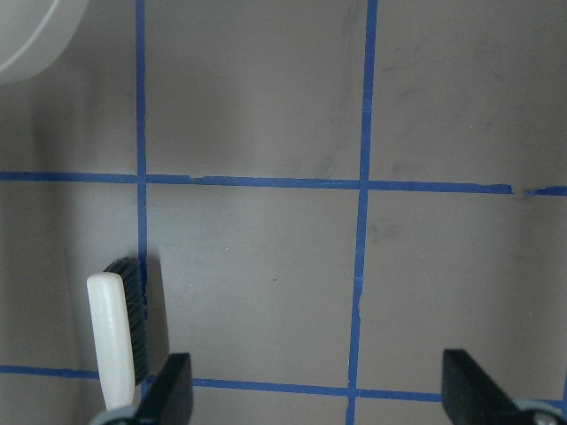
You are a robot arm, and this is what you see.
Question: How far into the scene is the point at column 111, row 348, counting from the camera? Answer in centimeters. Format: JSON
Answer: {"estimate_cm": 42.1}

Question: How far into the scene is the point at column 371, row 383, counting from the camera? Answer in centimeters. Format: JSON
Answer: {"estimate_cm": 46.8}

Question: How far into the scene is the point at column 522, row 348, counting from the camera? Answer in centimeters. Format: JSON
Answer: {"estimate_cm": 45.0}

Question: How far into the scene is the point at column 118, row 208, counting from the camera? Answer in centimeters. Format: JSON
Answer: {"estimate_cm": 46.3}

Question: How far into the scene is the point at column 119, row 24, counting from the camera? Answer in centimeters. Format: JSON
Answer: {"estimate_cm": 43.5}

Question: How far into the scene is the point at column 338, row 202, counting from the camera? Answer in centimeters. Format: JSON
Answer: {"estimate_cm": 44.4}

